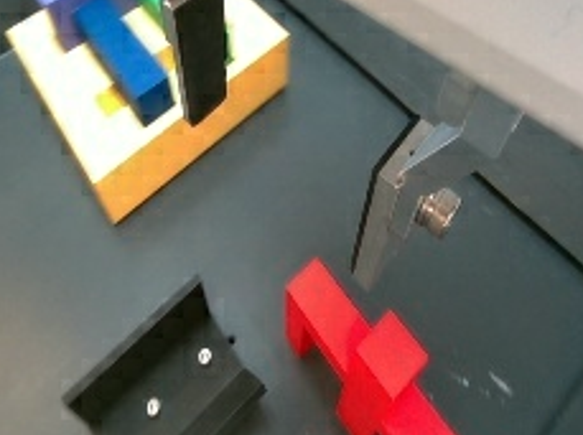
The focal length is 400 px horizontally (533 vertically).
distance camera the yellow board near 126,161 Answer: About 0.368 metres from the camera.
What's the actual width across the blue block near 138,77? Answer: About 0.039 metres, judging by the image.
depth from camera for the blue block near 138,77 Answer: 0.367 metres from the camera.
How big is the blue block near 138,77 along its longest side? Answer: About 0.133 metres, I think.
